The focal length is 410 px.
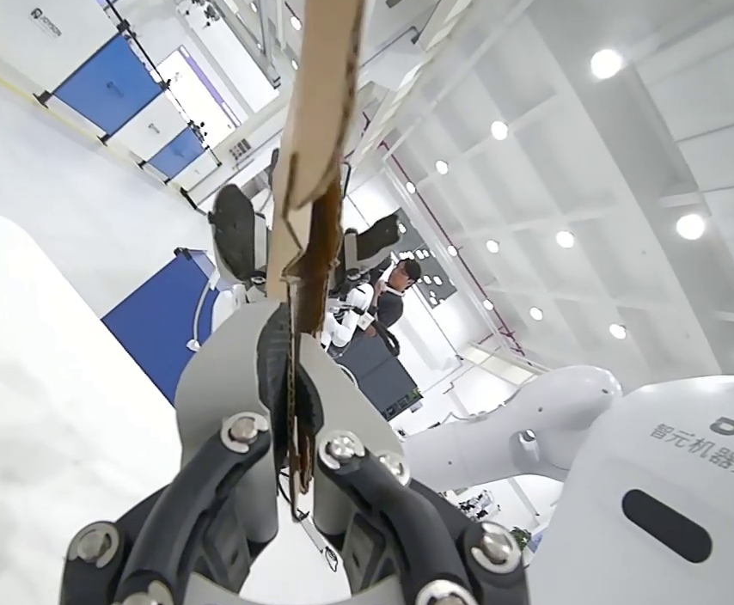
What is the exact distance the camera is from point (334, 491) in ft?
0.266

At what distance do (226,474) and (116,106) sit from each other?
539.9 cm

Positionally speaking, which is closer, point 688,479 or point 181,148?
point 688,479

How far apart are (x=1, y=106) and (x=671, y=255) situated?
7.141 m

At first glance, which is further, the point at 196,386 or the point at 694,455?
the point at 694,455

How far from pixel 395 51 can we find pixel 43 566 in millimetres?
7647

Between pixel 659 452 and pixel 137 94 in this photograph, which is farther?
pixel 137 94

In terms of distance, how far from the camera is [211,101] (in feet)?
21.930

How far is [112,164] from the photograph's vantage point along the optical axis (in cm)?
433.4

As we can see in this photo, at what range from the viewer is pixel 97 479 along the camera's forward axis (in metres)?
0.418

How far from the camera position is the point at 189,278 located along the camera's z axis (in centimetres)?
109.1

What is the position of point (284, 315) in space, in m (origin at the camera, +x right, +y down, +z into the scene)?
(-0.025, 0.004, 0.125)

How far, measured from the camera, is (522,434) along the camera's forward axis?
530mm

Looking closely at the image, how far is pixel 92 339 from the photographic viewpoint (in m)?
0.607

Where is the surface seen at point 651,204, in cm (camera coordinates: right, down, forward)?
(348.3, -119.0, 565.3)

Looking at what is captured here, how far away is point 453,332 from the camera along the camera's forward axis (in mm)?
8560

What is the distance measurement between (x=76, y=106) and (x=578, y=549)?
16.778 feet

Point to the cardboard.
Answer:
[323,51]
